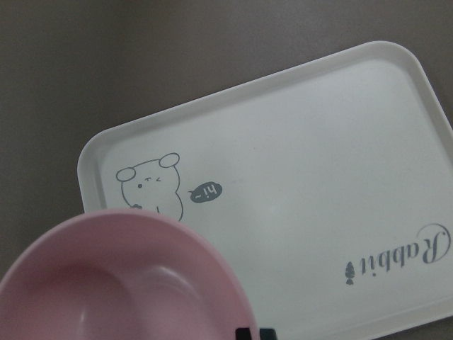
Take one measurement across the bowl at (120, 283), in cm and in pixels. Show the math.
Physical span ≈ 12.3 cm
Edge pixels: (6, 274), (233, 274)
Span in the image = 233 - 6 = 227 px
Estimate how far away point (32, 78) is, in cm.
32.6
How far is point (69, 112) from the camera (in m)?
0.313
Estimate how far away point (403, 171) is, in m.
0.265
